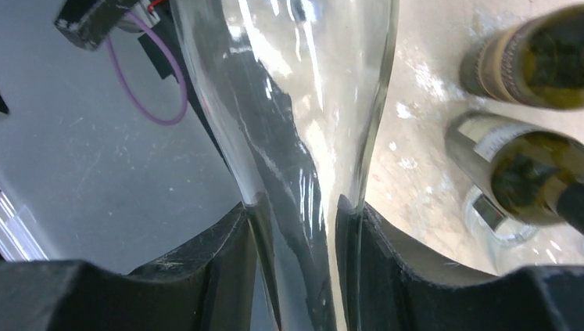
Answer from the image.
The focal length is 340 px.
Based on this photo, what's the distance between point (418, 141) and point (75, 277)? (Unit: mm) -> In the real scene, point (418, 141) and point (75, 277) are separated by 447 millimetres, point to point.
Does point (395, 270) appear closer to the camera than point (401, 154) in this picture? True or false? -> true
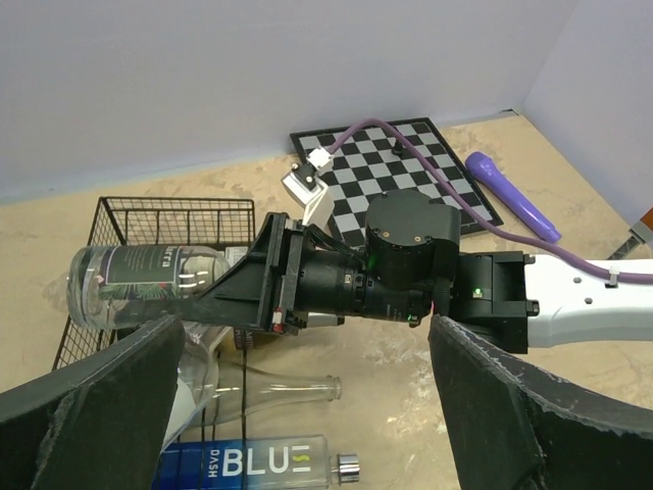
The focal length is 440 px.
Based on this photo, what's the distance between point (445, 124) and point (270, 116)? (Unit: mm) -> In the real scene, point (445, 124) and point (270, 116) are separated by 407 millimetres, point to point.
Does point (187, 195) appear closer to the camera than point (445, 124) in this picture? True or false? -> true
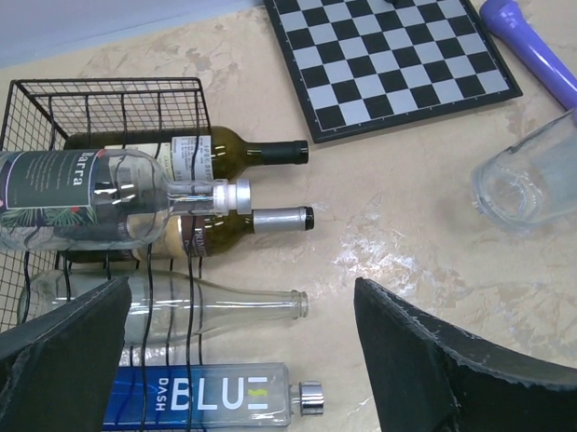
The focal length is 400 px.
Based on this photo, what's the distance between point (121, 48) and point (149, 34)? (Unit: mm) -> In the real scene, point (121, 48) and point (149, 34) are separated by 49 millimetres, point to point.
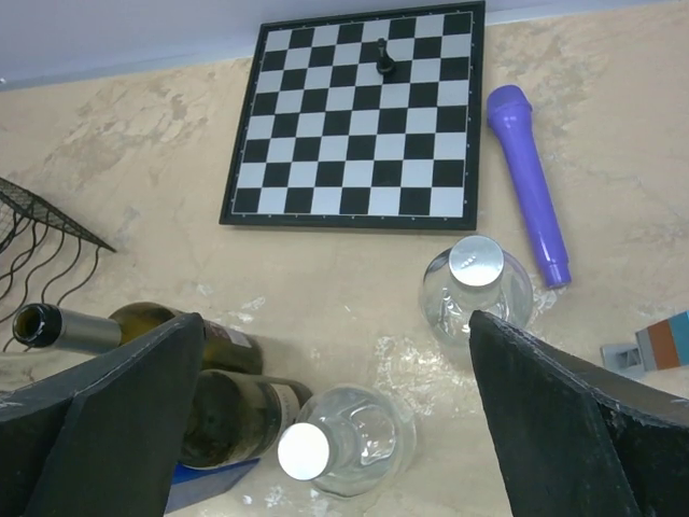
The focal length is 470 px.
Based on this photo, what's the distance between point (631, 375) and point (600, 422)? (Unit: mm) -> In the real scene, point (631, 375) and point (600, 422) are separated by 444 millimetres, point to point.
